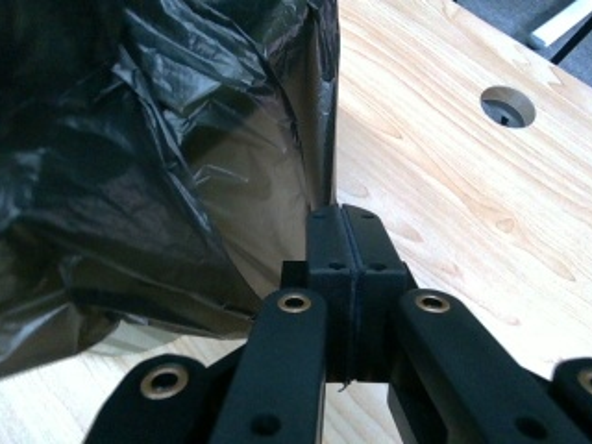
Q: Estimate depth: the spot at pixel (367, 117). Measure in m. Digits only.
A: 0.338
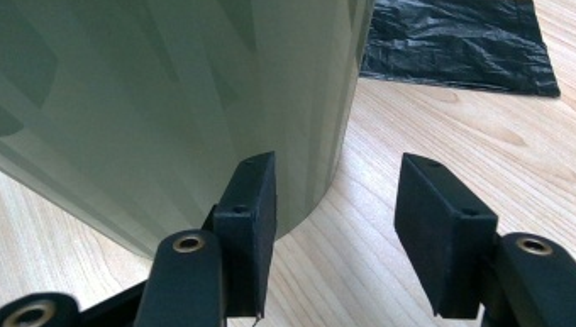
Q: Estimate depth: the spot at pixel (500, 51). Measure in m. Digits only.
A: 0.273
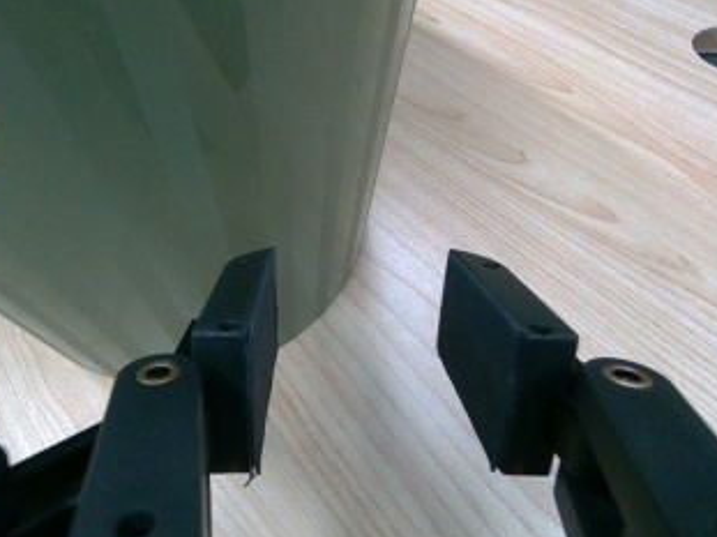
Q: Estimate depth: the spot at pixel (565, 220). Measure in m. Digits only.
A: 0.238
